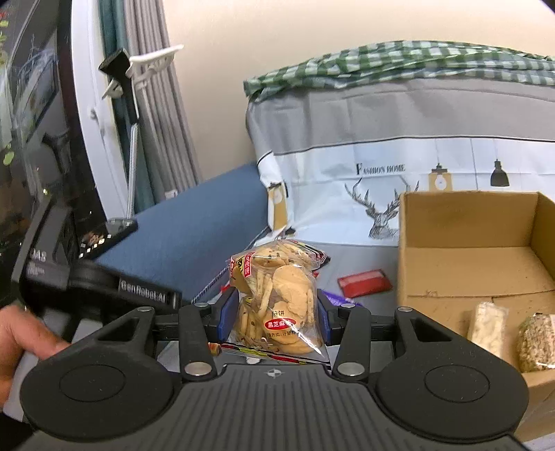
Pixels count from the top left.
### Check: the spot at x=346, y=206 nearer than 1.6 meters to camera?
Yes

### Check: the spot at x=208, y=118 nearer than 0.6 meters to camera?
No

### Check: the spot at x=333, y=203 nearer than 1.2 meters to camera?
Yes

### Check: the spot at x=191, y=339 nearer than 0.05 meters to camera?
No

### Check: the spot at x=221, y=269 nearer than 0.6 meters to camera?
Yes

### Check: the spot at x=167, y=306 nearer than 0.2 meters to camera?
Yes

